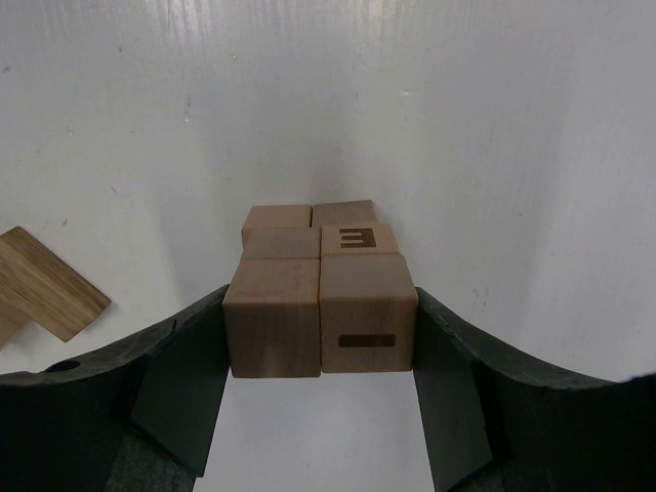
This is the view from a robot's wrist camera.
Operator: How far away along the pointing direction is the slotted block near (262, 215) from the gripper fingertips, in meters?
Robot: 0.050
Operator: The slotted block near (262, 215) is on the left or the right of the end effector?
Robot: left
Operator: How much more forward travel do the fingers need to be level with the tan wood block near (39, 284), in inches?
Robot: 1.2
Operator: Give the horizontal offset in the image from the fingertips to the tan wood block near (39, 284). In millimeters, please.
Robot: left by 145
